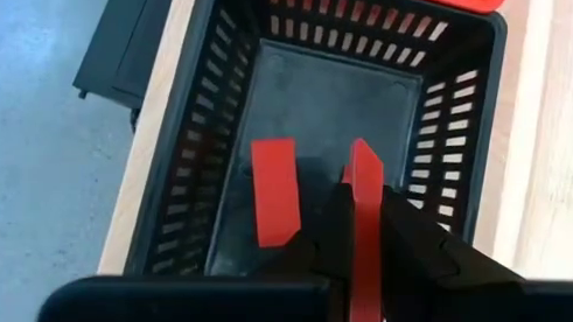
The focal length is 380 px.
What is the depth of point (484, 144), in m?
0.14
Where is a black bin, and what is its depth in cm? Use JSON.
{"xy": [327, 61], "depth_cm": 19.1}
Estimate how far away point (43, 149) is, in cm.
101.4
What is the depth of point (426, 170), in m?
0.17
